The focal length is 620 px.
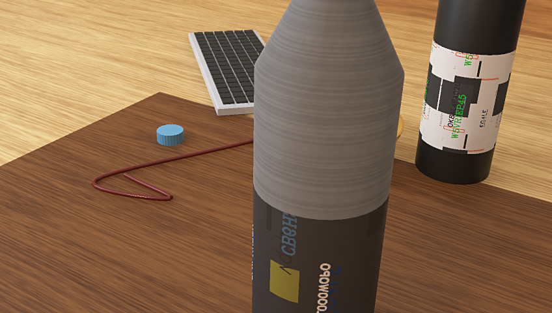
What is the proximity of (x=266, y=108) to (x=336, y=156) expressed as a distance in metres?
0.048

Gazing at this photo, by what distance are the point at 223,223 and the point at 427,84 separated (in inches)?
11.02

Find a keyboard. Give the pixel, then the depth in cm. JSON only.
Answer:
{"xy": [228, 68], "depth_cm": 98.3}

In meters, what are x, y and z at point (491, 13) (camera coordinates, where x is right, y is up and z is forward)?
(0.216, 0.143, 0.616)

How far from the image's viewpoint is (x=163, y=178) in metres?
0.705

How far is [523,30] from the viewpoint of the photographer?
1249mm

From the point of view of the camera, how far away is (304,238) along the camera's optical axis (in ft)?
1.209

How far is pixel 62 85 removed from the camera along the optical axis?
37.39 inches

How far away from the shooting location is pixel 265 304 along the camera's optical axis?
1.351 ft

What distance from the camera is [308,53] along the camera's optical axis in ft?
1.071

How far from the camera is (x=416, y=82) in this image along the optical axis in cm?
100.0

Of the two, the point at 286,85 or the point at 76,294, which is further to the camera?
the point at 76,294

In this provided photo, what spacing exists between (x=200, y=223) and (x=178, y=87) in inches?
15.01

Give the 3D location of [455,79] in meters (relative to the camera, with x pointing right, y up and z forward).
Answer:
(0.191, 0.082, 0.657)

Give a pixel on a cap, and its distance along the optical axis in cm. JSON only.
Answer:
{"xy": [170, 135], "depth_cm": 77.1}

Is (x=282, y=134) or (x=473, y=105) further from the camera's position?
(x=473, y=105)

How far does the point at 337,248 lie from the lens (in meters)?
0.371

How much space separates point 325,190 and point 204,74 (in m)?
0.651

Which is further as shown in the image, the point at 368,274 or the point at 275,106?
the point at 368,274
